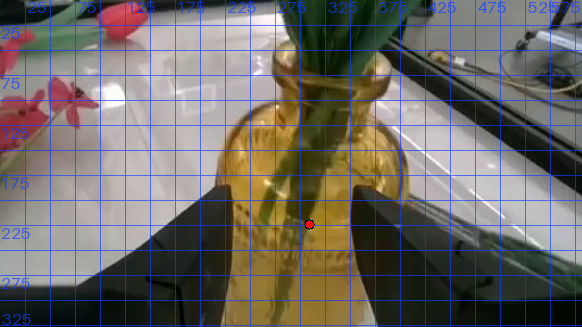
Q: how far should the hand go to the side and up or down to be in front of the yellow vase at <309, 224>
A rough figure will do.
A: Right: 1 centimeter and down: 1 centimeter
